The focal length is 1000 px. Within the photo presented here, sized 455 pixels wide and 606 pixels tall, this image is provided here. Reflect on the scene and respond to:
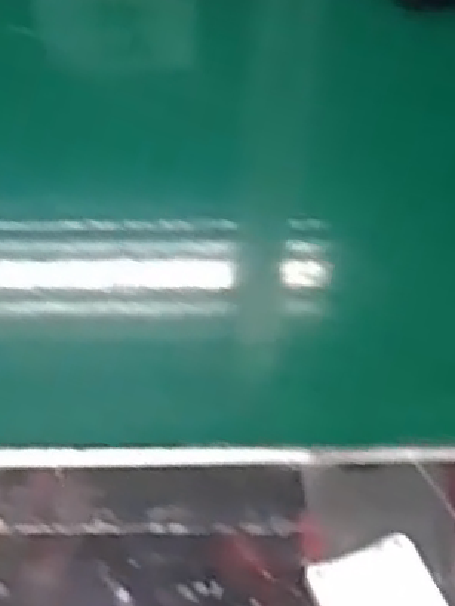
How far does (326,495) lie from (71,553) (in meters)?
0.108

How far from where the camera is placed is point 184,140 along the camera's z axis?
1001 mm

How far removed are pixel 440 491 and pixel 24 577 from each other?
175 millimetres

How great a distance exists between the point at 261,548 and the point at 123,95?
64.8 cm

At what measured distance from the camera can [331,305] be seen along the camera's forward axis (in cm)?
105.7

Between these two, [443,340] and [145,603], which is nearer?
[145,603]

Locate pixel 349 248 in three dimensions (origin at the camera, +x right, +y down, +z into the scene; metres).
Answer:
(0.121, -0.056, 1.029)

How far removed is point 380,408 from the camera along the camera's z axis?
3.354ft

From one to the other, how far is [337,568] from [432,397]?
62.0 centimetres

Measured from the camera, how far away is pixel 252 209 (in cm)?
103.0

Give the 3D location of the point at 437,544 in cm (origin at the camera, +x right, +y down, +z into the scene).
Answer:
(8.3, 9.7, 41.4)

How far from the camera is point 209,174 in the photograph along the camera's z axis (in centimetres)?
101.7

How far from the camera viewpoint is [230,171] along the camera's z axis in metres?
1.014

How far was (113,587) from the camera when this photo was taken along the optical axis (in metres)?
0.395

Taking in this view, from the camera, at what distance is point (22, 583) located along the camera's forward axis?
395 millimetres

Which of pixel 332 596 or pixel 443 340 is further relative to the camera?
pixel 443 340

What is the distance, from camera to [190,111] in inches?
38.65

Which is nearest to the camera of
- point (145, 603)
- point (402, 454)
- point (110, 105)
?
point (145, 603)

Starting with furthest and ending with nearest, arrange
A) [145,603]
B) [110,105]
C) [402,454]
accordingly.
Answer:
[110,105] → [402,454] → [145,603]

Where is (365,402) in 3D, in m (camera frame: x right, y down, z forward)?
(0.137, 0.100, 1.028)

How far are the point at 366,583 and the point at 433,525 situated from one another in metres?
0.042

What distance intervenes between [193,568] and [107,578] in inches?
1.36
